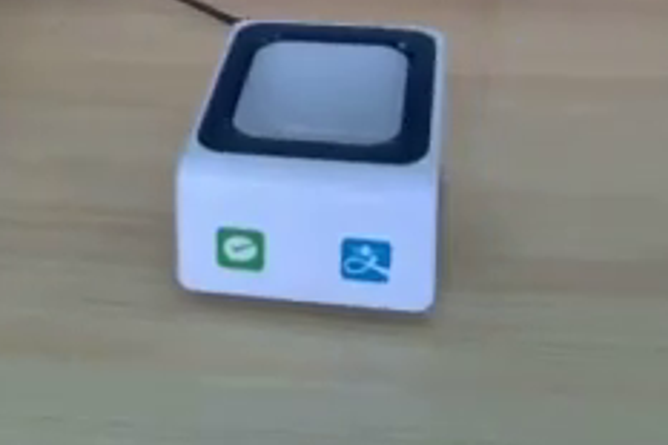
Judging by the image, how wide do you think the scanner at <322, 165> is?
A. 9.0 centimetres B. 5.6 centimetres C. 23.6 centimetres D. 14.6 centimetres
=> A
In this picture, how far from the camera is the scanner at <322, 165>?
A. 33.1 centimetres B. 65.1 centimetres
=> A
